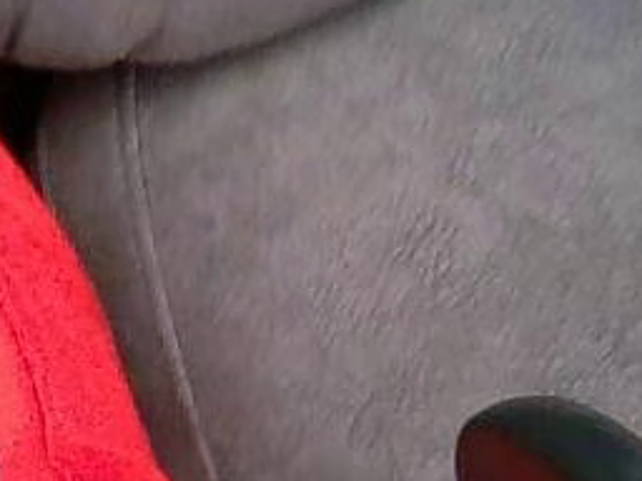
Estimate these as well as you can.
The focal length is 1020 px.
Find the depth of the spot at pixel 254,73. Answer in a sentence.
The camera is separated from the spot at pixel 254,73 by 249 millimeters.
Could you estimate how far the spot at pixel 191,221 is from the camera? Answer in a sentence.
The spot at pixel 191,221 is at a depth of 243 millimeters.
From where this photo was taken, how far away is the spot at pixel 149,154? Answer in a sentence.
Seen from the camera, the spot at pixel 149,154 lies at a depth of 246 millimeters.
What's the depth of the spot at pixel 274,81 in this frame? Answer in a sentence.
The spot at pixel 274,81 is at a depth of 249 millimeters.
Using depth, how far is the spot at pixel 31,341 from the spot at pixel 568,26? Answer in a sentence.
A string stretched from the spot at pixel 31,341 to the spot at pixel 568,26 would measure 144 millimeters.
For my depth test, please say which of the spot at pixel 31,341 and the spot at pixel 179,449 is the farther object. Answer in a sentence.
Between the spot at pixel 31,341 and the spot at pixel 179,449, the greater distance from the camera belongs to the spot at pixel 179,449.
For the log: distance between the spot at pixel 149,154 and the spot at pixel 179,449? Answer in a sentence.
The straight-line distance between the spot at pixel 149,154 and the spot at pixel 179,449 is 72 millimeters.
